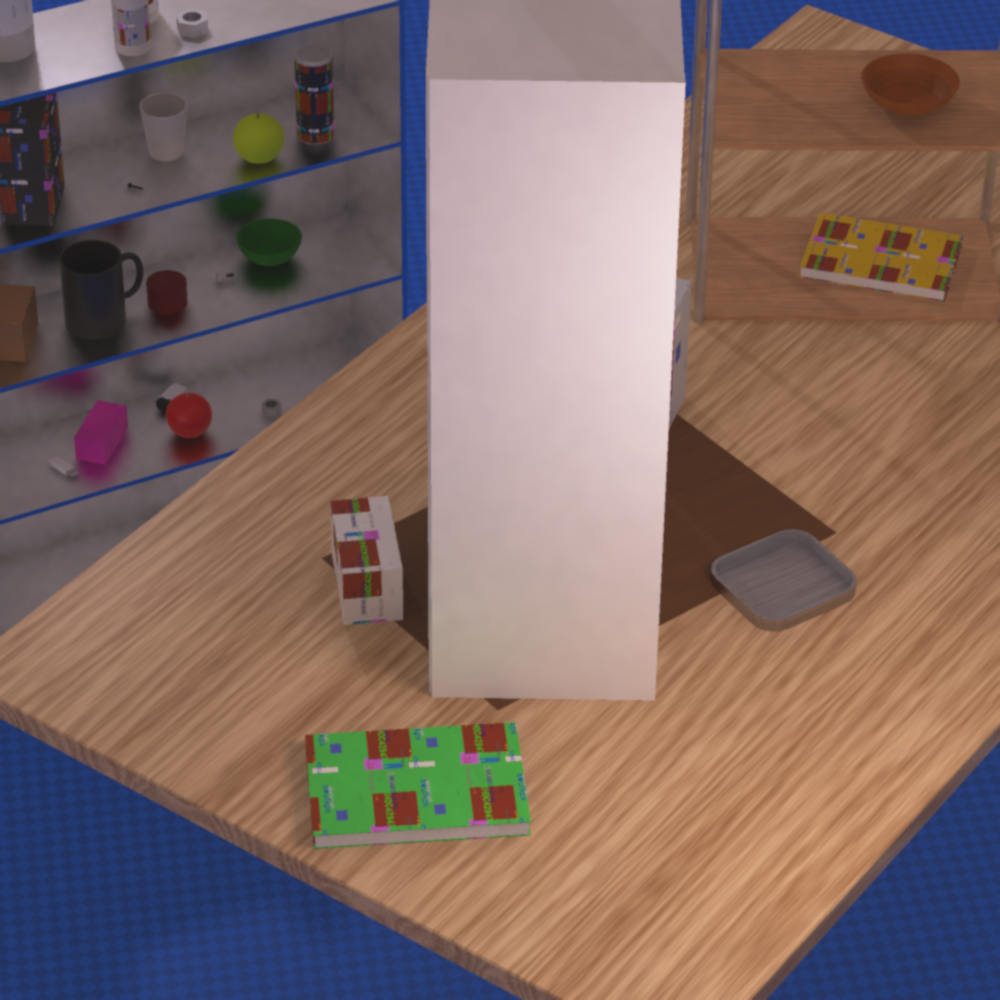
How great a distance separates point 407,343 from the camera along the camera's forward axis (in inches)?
162.54

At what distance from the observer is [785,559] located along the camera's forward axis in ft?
12.534

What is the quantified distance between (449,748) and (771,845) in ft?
1.124

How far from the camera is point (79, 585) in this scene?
3.781 m

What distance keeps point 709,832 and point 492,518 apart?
38.1 cm

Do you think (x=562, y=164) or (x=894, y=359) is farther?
(x=894, y=359)

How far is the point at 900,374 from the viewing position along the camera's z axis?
409.0cm

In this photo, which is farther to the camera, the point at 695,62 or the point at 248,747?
the point at 695,62

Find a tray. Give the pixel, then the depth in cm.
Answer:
(783, 580), 379.3 cm

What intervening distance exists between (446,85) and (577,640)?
67.9 cm

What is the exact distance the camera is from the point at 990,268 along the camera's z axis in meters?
4.247

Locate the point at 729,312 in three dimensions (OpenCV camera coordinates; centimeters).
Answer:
(27.3, -22.3, 417.1)

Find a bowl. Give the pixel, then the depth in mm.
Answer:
[910, 83], 4108 mm

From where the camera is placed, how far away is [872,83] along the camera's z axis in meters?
4.089

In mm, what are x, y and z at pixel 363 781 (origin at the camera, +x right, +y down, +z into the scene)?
(-137, 283, 3520)

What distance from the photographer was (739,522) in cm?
387.4

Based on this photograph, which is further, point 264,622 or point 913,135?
point 913,135

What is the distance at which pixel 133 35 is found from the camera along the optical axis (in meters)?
4.584

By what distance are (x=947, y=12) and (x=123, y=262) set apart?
2.082 metres
